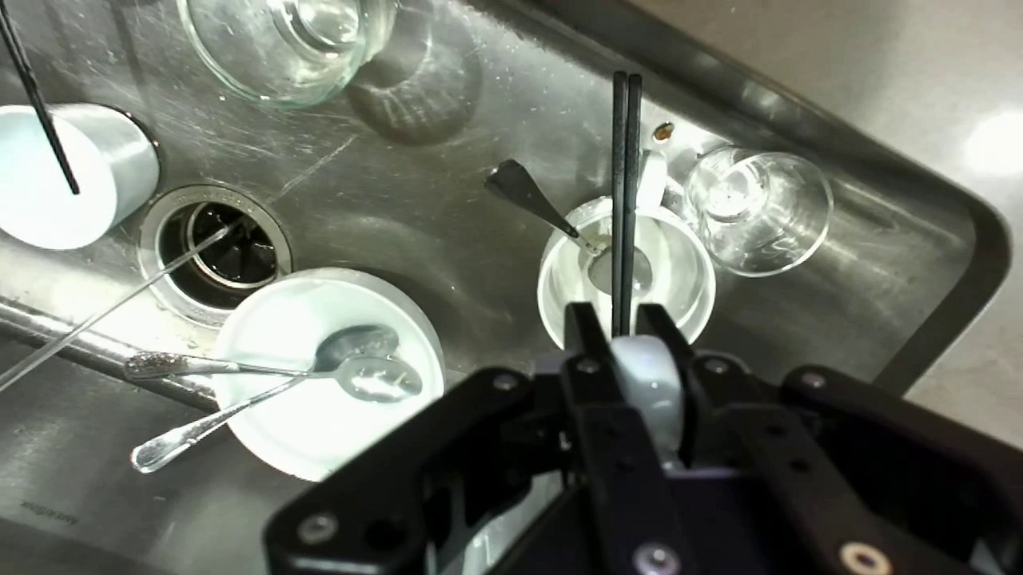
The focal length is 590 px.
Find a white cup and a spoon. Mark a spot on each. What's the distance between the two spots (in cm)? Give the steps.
White cup: at (58, 220), depth ≈ 38.0 cm
Spoon: at (157, 452), depth ≈ 40.0 cm
Offset in the image plane ≈ 16.4 cm
Depth offset = 40.0 − 38.0 = 2.0 cm
Distance = √(offset in the image plane² + depth offset²) = √(16.4² + 2.0²) = 16.5 cm
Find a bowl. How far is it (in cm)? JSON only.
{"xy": [307, 430], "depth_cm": 44.5}
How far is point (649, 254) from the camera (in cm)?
41.2
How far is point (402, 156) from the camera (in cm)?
41.5
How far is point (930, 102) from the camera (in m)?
0.21
